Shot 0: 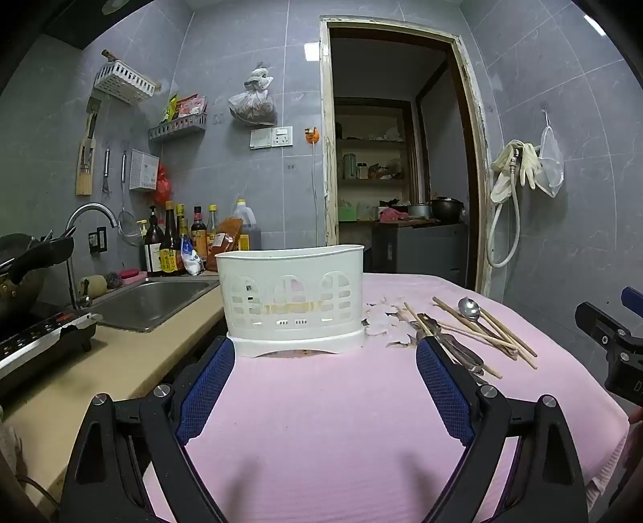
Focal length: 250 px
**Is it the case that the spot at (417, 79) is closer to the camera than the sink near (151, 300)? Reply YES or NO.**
NO

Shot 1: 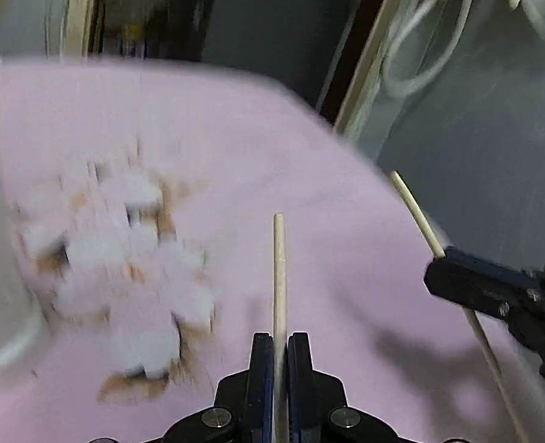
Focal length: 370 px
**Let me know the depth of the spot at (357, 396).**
17.4 cm

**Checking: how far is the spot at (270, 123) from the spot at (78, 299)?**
28.9 cm

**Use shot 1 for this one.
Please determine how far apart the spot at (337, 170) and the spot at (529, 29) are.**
65.5 cm

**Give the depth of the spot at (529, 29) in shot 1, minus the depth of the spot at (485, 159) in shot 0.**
-28.4 cm

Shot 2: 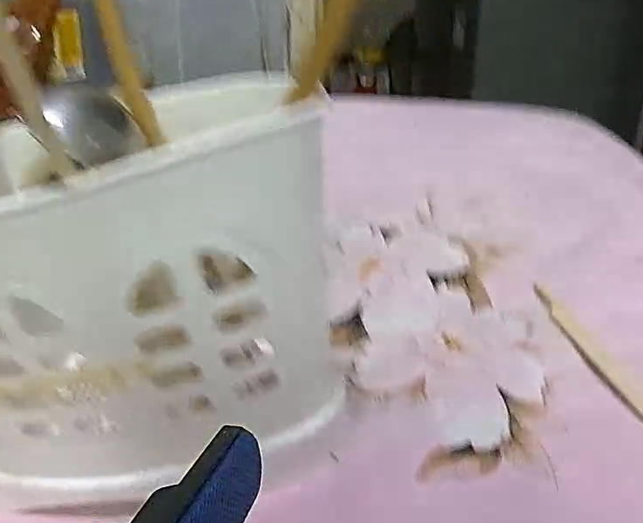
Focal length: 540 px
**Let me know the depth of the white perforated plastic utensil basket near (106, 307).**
13.2 cm

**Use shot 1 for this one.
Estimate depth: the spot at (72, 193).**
23.0 cm

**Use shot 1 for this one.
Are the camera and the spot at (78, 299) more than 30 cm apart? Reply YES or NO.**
NO

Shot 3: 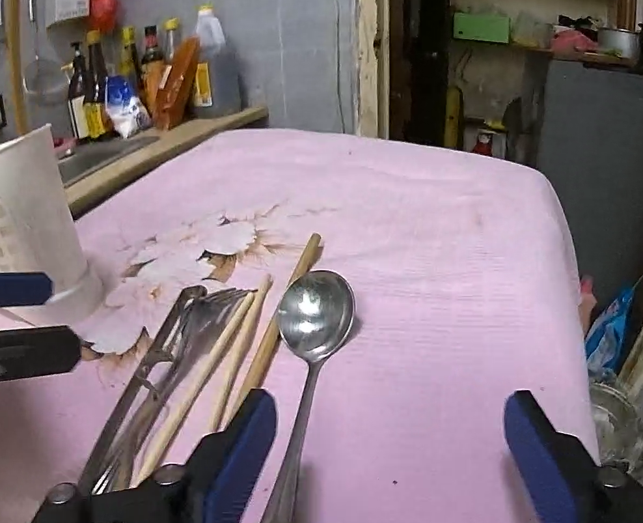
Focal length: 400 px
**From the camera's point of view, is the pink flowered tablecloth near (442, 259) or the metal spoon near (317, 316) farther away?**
the pink flowered tablecloth

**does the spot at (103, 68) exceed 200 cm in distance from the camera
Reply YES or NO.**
NO

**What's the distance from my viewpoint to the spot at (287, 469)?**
13.9 cm

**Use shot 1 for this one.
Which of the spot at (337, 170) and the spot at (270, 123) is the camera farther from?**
the spot at (270, 123)

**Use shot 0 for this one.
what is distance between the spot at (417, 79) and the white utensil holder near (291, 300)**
231.7 cm

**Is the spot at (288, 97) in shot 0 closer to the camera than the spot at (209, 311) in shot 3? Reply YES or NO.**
NO

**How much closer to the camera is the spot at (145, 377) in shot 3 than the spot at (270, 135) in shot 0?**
65.7 cm

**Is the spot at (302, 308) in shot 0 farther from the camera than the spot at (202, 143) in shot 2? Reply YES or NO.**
YES

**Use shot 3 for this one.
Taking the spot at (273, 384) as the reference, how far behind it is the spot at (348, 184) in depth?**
19.6 cm

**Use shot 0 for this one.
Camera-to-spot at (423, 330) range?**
32.4 cm

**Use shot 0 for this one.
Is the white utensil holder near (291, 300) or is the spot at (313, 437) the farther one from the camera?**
the white utensil holder near (291, 300)

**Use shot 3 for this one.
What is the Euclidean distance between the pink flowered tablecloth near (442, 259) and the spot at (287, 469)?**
16.9 cm

